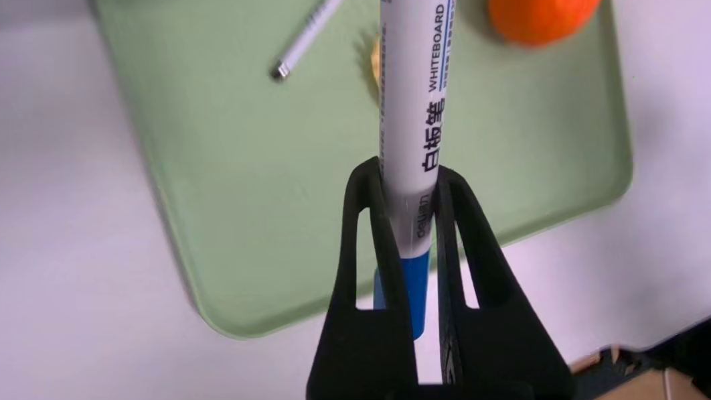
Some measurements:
Query: The point at (275, 57) from the point at (493, 95), distance, in centimetres? Roughly is fine. Format: JSON
Result: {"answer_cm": 17}
Query: Give the 3D distance separating the point at (563, 17) and the point at (574, 220). Answer in centimetres. Roughly is fine. Format: JSON
Result: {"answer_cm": 18}
Query: Find the distance between the point at (41, 94) and the point at (157, 246). Answer in centimetres. Roughly is fine. Format: JSON
Result: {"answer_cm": 11}
Query: Less than 50 centimetres from the camera: is that where the point at (275, 57) is? Format: JSON
Result: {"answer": true}
Query: Does the camera see the point at (574, 220) at a greater distance than the point at (563, 17)? Format: JSON
Result: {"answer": true}
Query: Under 40 centimetres from the camera, the point at (41, 94)? Format: JSON
Result: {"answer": true}
